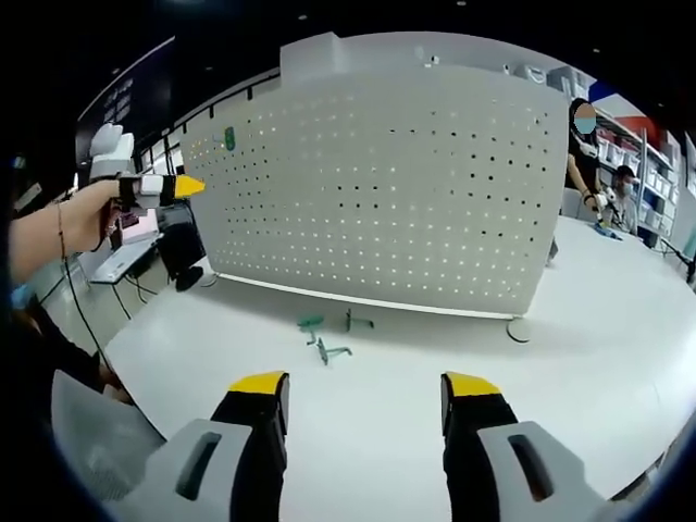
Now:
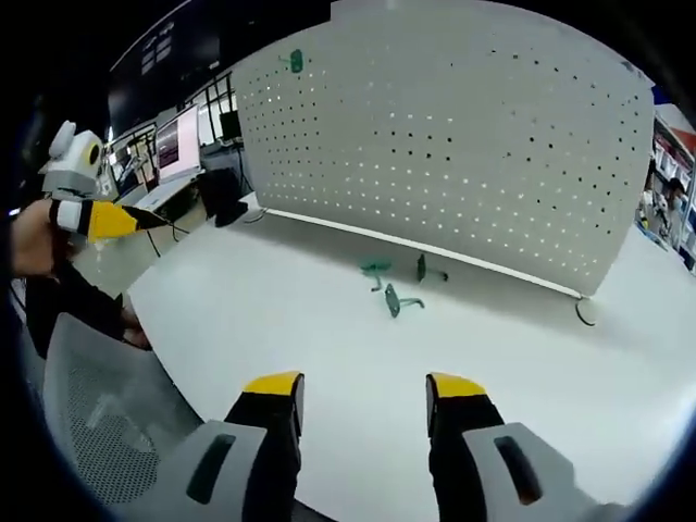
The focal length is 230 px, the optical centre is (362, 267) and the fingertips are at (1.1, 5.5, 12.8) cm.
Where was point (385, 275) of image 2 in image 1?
[318, 329]
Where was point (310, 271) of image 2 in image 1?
[257, 330]
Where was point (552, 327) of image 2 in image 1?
[484, 352]
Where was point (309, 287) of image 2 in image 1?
[256, 345]
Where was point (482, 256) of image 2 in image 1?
[409, 299]
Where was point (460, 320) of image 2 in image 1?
[386, 361]
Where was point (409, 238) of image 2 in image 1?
[340, 293]
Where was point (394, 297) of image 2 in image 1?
[323, 349]
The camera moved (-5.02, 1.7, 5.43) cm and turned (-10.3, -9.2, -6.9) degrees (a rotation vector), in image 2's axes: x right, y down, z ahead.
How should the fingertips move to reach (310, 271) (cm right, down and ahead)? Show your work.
In image 1: (257, 330)
Lens distortion: too large to triangulate
Depth by eye: about 33.7 cm
Right of the camera: about -7.8 cm
Down from the camera: about 0.6 cm
From the fingertips = (right, down, depth) - fingertips = (-7.8, 0.6, 33.7) - (1.1, 5.5, 12.8) = (-8.9, -4.9, 20.9) cm
Between the fingers? no
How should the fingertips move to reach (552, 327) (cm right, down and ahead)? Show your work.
In image 1: (484, 352)
Lens distortion: too large to triangulate
Depth by eye: about 22.3 cm
Right of the camera: about 25.7 cm
Down from the camera: about 8.2 cm
From the fingertips = (right, down, depth) - fingertips = (25.7, 8.2, 22.3) - (1.1, 5.5, 12.8) = (24.6, 2.7, 9.5) cm
Between the fingers? no
